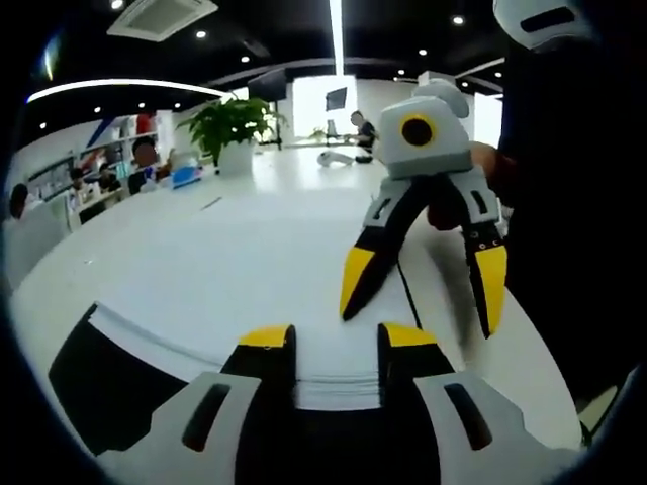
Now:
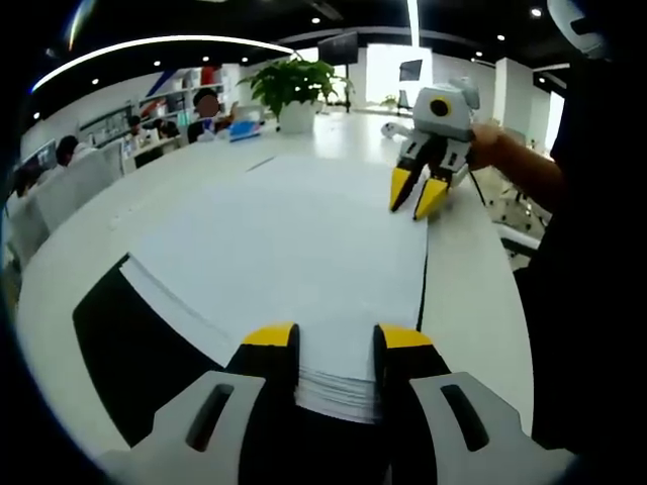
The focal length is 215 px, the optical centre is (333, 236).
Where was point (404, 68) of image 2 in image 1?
[330, 97]
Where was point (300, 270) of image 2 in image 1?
[284, 288]
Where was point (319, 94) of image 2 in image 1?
[255, 132]
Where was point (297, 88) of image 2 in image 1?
[234, 129]
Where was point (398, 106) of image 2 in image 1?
[327, 137]
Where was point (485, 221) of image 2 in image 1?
hidden
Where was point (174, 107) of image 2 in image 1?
[113, 158]
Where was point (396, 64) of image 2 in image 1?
[322, 94]
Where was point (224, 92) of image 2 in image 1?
[159, 141]
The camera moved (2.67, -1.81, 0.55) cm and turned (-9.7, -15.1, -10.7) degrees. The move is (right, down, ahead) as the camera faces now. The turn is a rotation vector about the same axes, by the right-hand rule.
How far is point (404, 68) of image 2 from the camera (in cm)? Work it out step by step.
Same point in image 1: (330, 97)
Lens distortion: too large to triangulate
Depth by eye ≈ 212.2 cm
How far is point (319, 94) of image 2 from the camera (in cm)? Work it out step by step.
Same point in image 1: (255, 132)
Lens distortion: too large to triangulate
Depth by eye ≈ 64.3 cm
